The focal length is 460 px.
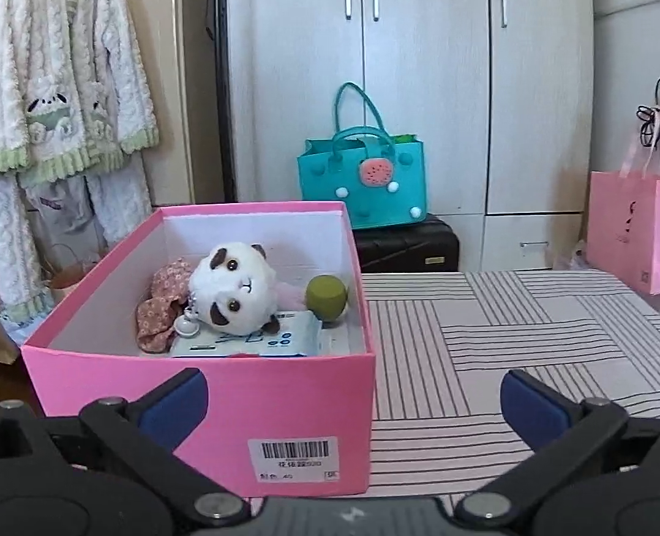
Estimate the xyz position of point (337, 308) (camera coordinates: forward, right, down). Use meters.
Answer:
(0.433, 0.007, 0.038)

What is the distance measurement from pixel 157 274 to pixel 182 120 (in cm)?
97.1

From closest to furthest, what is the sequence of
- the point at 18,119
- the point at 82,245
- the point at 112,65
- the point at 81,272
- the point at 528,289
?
the point at 528,289 < the point at 18,119 < the point at 112,65 < the point at 81,272 < the point at 82,245

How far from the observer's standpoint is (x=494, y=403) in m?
0.34

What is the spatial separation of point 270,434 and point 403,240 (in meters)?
0.88

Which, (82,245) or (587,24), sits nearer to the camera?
(587,24)

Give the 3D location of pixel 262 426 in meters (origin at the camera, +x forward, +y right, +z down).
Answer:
(0.233, -0.036, 0.084)

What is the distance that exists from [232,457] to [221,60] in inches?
45.78

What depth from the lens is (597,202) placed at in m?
1.05

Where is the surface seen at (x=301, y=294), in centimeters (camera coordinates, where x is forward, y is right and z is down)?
(45.7, -2.9, 2.6)

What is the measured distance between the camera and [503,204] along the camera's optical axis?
50.09 inches

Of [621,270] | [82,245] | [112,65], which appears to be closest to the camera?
[621,270]

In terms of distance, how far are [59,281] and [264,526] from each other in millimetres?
1307

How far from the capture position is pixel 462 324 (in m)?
0.46

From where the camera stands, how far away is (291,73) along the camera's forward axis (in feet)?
3.67

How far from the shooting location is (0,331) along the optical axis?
117.4cm

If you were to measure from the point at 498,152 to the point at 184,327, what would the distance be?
1.10 metres

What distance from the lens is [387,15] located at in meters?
1.06

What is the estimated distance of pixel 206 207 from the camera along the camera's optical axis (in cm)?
47.7

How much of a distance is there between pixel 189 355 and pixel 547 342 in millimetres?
334

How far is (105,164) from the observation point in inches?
41.71

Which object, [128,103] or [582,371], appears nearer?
[582,371]

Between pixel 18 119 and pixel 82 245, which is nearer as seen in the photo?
pixel 18 119
